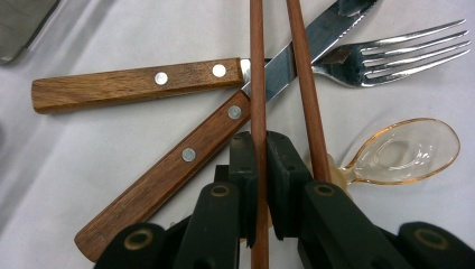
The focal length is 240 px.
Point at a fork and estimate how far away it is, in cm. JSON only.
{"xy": [350, 65], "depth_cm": 12.4}
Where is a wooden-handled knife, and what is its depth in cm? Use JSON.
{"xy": [163, 181], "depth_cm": 10.5}
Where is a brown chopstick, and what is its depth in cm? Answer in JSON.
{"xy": [320, 167], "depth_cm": 8.7}
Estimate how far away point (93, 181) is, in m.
0.116
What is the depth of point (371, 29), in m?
0.131
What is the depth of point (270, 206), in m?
0.081
